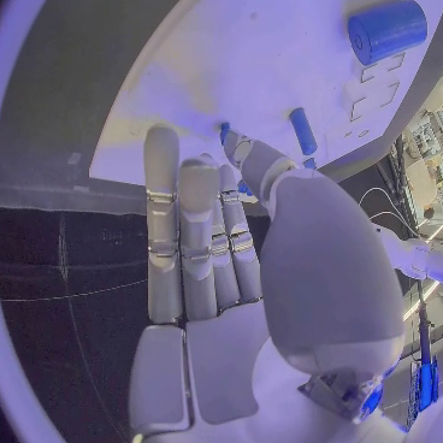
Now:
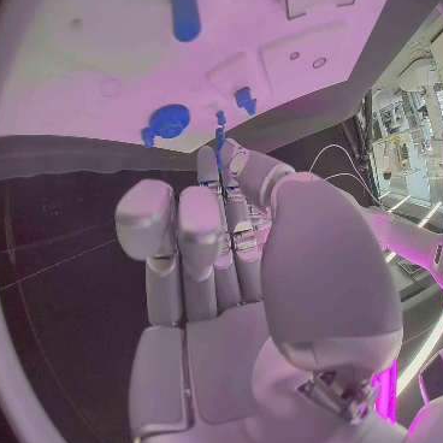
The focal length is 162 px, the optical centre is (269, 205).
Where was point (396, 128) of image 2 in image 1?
[428, 151]
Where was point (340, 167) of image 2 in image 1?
[380, 207]
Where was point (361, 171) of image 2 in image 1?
[398, 206]
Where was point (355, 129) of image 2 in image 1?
[389, 166]
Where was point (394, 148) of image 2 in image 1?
[428, 173]
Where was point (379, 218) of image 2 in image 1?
[417, 248]
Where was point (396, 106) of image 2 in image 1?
[425, 128]
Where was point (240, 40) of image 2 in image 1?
[312, 127]
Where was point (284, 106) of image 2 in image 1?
[333, 163]
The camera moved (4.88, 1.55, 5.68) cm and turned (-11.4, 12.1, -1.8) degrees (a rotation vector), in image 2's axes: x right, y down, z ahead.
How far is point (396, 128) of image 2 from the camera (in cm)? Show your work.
In image 1: (428, 151)
Lens distortion: too large to triangulate
Estimated depth: about 249.2 cm
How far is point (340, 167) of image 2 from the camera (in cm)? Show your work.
In image 1: (380, 207)
Lens distortion: too large to triangulate
Estimated depth: about 75.5 cm
